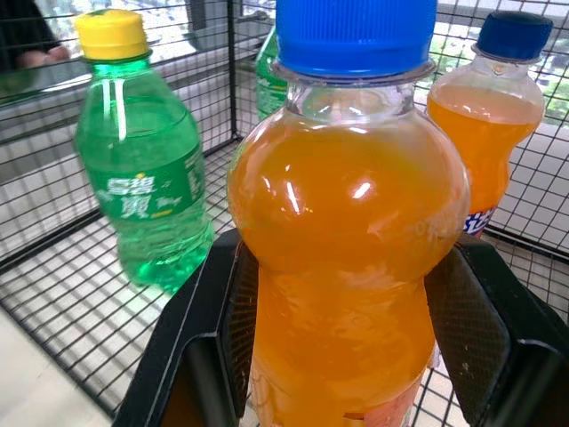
Input: Find the depth of the spot at (400, 89).
Output: 66mm
Input: Please determine how far apart the orange soda bottle seen at (348, 258) and the blue screw cap seen at (354, 34) are.
Output: 40mm
Input: Need to know how much deeper the spot at (266, 94) is than the orange soda bottle seen at (348, 258).
Output: 215mm
Input: Tell me the distance between the camera and the blue screw cap seen at (354, 34).
Output: 58mm
Input: Judging by depth only, is the spot at (181, 255) nearer to the viewer than the spot at (522, 245)? True or false?
Output: True
Input: Quick one: depth of the spot at (115, 273)?
Output: 254mm
Input: how far is it the spot at (266, 94) to the spot at (181, 255)
Output: 144mm
